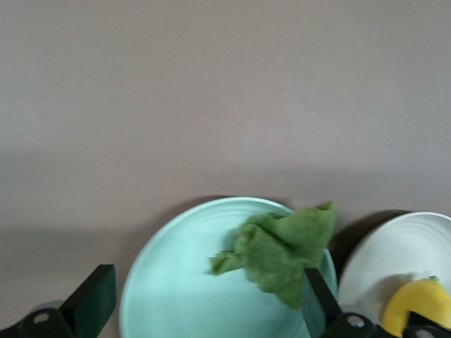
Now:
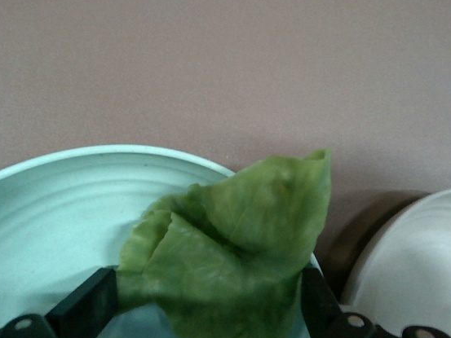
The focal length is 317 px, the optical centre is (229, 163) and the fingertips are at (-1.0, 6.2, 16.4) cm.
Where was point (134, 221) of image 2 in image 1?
[237, 227]
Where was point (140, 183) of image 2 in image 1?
[241, 210]
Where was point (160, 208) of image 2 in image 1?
[250, 222]
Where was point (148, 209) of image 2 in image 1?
[243, 222]
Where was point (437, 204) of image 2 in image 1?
[408, 219]
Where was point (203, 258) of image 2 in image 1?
[271, 248]
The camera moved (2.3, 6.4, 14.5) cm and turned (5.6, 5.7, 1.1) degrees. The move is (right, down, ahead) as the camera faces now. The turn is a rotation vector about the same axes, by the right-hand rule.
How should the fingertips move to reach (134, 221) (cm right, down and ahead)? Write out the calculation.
In image 1: (237, 227)
Lens distortion: small
With the camera's turn undone = (237, 227) rotated by (-5.6, -5.7, -1.1) degrees = (207, 260)
Shift in x = 207 − 134 = 73 px
Pixels from centre = 207 − 229 = -22 px
Depth = (focal length × move right − pixels from centre × move ahead) ÷ shift = (317 × 2.3 − (-22) × 14.5) ÷ 73 = (729.1 − (-319)) ÷ 73 = 1048.1 ÷ 73 = 14.4 cm
Right of the camera = (x − centre x) × depth ÷ focal length = (134 − 229) × 14.4 ÷ 317 = -4.3 cm
Down from the camera = (y − centre y) × depth ÷ focal length = (221 − 163) × 14.4 ÷ 317 = 2.6 cm
From the fingertips = (right, down, depth) − fingertips = (-4.3, 2.6, 14.4) − (-1.0, 6.2, 16.4) = (-3.3, -3.6, -2.0) cm
Between the fingers? no
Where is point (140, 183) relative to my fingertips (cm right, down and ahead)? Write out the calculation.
In image 1: (241, 210)
Lens distortion: small
With the camera's turn undone = (241, 210) rotated by (-5.6, -5.7, -1.1) degrees = (211, 242)
Shift in x = 211 − 140 = 71 px
Pixels from centre = 211 − 229 = -18 px
Depth = (focal length × move right − pixels from centre × move ahead) ÷ shift = (317 × 2.3 − (-18) × 14.5) ÷ 71 = (729.1 − (-261)) ÷ 71 = 990.1 ÷ 71 = 13.9 cm
Right of the camera = (x − centre x) × depth ÷ focal length = (140 − 229) × 13.9 ÷ 317 = -3.9 cm
Down from the camera = (y − centre y) × depth ÷ focal length = (183 − 163) × 13.9 ÷ 317 = 0.9 cm
From the fingertips = (right, down, depth) − fingertips = (-3.9, 0.9, 13.9) − (-1.0, 6.2, 16.4) = (-2.9, -5.3, -2.5) cm
Between the fingers? no
